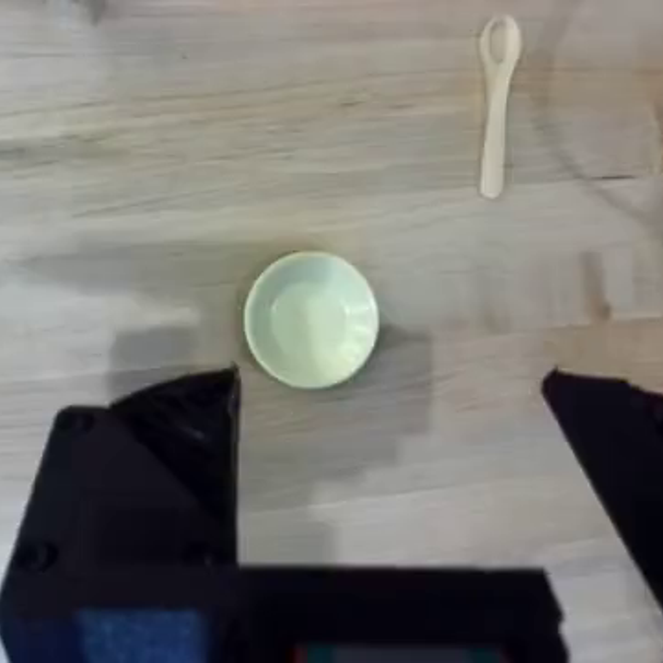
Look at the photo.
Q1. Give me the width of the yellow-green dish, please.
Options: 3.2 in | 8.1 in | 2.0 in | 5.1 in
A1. 3.2 in

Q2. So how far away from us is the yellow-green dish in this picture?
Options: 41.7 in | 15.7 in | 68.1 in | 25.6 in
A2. 15.7 in

